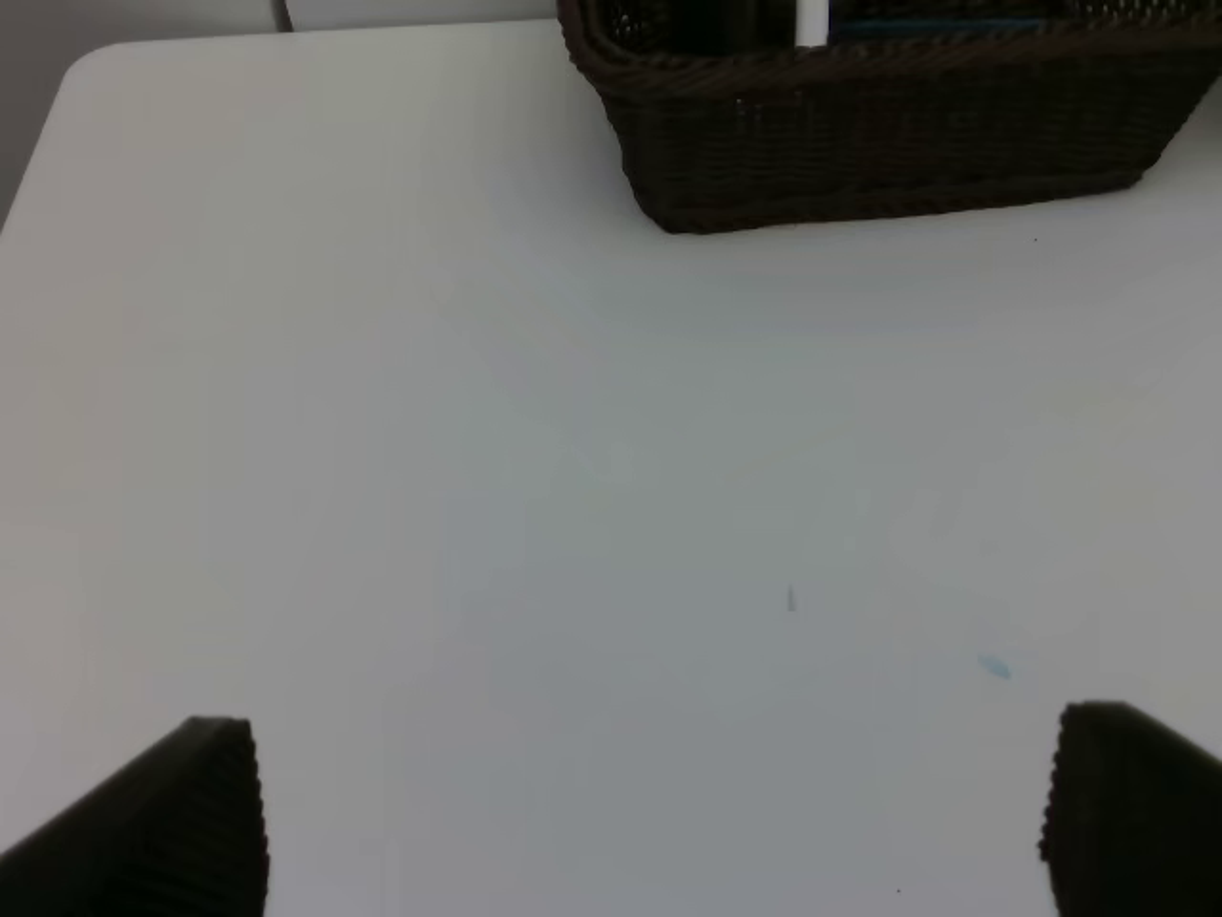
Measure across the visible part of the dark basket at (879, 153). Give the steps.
Actual span ~ 24.1 cm
Edge pixels: (608, 117), (1188, 117)
Apparent span = 1188 - 608 = 580 px
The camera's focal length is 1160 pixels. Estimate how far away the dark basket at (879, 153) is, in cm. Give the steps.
Distance from the camera = focal length * actual span / apparent span = 1160 * 24.1 / 580 = 48.2 cm
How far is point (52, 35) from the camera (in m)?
0.64
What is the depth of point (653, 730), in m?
0.39
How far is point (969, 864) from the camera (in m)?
0.36
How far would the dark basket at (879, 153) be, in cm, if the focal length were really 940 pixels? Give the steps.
Distance from the camera = focal length * actual span / apparent span = 940 * 24.1 / 580 = 39.1 cm
